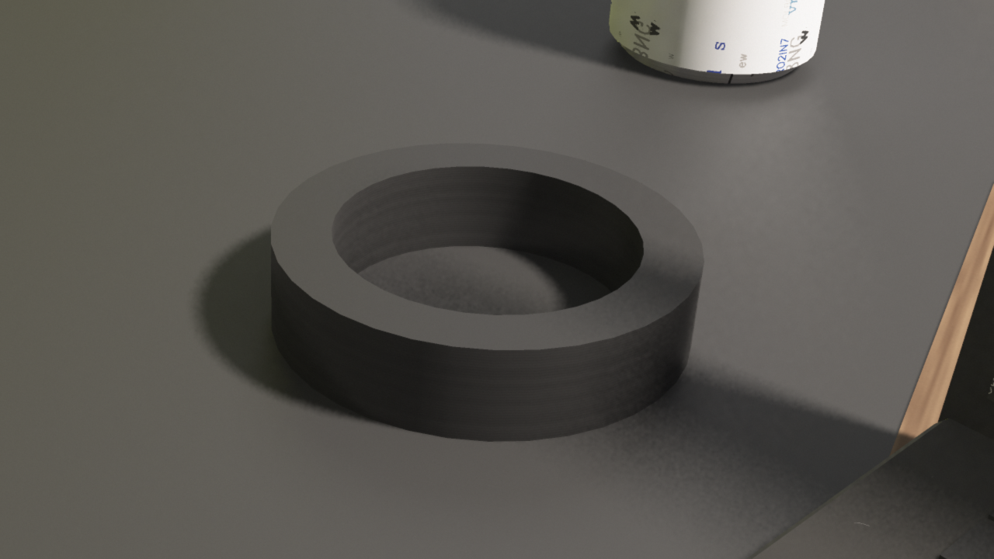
I need to know: is the point at (849, 519) nearer the camera than the point at (586, 298) is?
1) Yes
2) No
Answer: 1
What's the depth to the point at (265, 227)?
1) 0.42 metres
2) 0.24 metres
Answer: 1
I'm trying to figure out if the point at (653, 8) or the point at (623, 359) is closer to the camera. Which?
1) the point at (653, 8)
2) the point at (623, 359)
Answer: 2
What is the distance between the camera and the point at (675, 365)?
1) 0.25 metres
2) 0.76 metres
3) 0.36 metres
4) 0.53 metres
Answer: 3
The point at (432, 191) — depth?
1) 0.41 metres
2) 0.22 metres
Answer: 1
